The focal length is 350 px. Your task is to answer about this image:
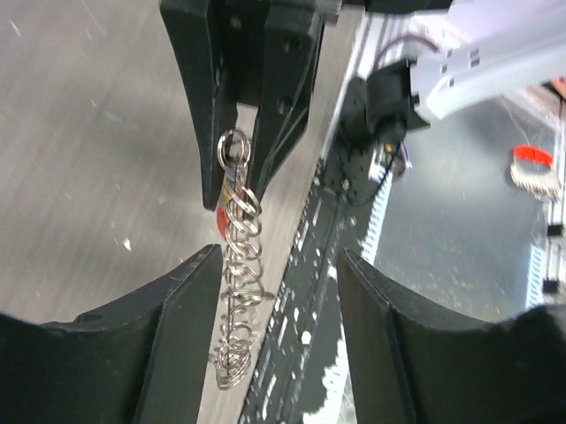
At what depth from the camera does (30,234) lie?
359 millimetres

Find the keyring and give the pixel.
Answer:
(239, 265)

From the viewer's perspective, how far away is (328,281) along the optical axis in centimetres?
48.0

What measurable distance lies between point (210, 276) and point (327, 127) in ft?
1.429

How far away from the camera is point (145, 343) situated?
6.7 centimetres

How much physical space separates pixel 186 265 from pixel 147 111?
0.366 m

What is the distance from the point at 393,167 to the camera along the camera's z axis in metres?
0.559

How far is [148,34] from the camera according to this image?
1.448ft

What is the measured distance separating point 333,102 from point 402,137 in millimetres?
154

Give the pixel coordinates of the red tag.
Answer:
[221, 216]

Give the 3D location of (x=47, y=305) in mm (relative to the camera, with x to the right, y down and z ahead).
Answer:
(-244, 95, 355)

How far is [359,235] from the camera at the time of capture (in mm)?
511

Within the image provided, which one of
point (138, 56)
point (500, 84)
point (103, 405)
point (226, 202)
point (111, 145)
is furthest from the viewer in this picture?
point (138, 56)

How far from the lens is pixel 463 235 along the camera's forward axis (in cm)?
59.2

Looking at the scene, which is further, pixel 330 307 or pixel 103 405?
pixel 330 307

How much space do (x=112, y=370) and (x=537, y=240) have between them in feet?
2.622

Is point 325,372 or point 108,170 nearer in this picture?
point 108,170

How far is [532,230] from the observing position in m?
0.664

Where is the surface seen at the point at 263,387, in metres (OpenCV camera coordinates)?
(-0.024, 0.214, 0.425)
